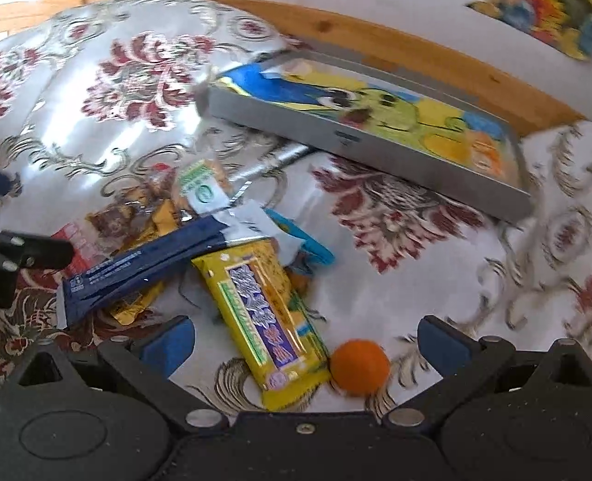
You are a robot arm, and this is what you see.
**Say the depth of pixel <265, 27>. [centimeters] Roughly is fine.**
Depth: 46 centimeters.

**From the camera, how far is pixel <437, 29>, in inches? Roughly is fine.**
The camera is 18 inches from pixel <437, 29>.

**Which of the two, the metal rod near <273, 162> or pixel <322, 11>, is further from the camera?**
Farther: pixel <322, 11>

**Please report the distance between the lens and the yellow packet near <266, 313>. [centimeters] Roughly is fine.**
It's roughly 21 centimeters from the lens.

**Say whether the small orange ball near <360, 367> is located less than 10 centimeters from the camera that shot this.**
No.

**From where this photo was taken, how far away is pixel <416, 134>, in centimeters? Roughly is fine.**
Maybe 39 centimeters.

